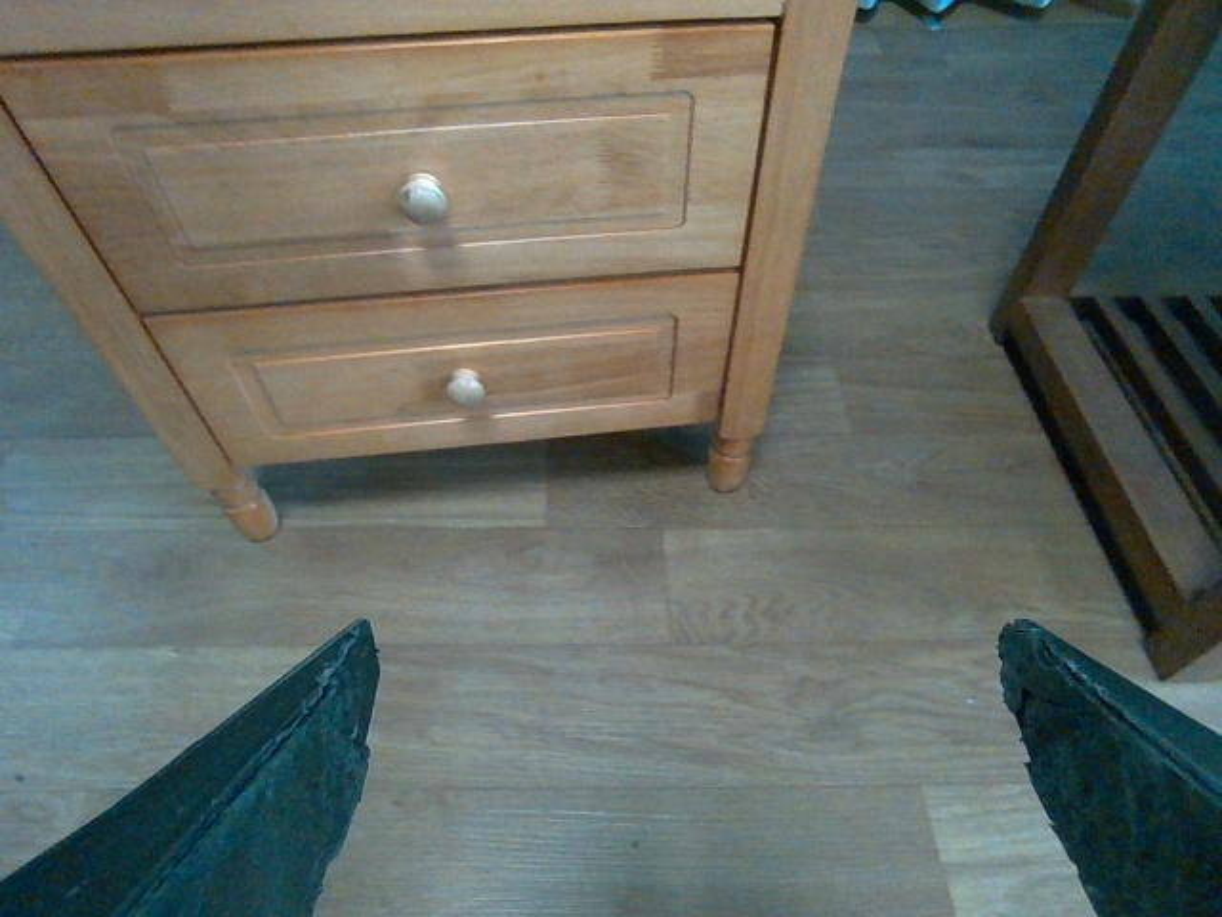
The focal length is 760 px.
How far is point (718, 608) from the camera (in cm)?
61.4
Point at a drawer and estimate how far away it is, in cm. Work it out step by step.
Position in the image: (226, 176)
Edge pixels: (59, 188), (755, 151)
Apparent size = sqrt((755 - 59)**2 + (188 - 151)**2) = 697 px
Physical size ~ 36.2 cm
Distance = focal length * physical size / apparent size = 760 * 36.2 / 697 = 39.5 cm
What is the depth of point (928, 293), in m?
0.868
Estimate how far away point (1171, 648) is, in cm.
56.6
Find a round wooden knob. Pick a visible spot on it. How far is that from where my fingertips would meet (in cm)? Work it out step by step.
Where the fingertips would meet: at (672, 639), depth ~ 10.0 cm
Round wooden knob: at (422, 199), depth ~ 39.3 cm
Forward = object depth - fingertip depth = 39.3 - 10.0 = 29.3 cm
Right of the fingertips ~ -10.6 cm
Down from the fingertips ~ -16.2 cm
Total distance = sqrt(forward**2 + right**2 + down**2) = sqrt(29.3**2 + (-10.6)**2 + (-16.2)**2) = 35.1 cm
